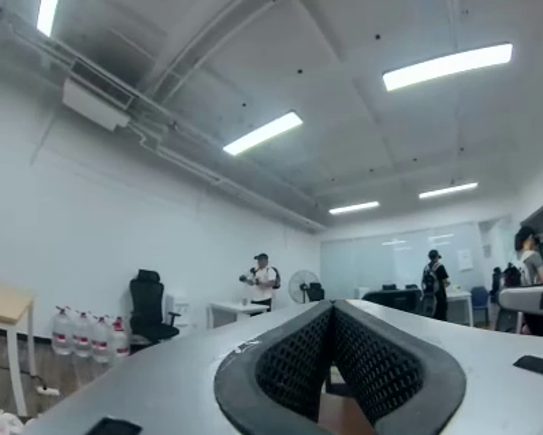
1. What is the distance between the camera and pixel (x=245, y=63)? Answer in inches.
Depth: 93.0 in.
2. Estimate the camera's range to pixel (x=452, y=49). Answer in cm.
I'd estimate 142.7 cm.
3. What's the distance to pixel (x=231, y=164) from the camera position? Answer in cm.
That's 432.4 cm.
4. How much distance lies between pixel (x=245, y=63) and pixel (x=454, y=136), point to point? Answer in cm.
Straight line: 391.7 cm.
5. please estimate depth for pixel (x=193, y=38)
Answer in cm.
Roughly 181.9 cm.
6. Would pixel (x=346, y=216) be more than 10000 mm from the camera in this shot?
no
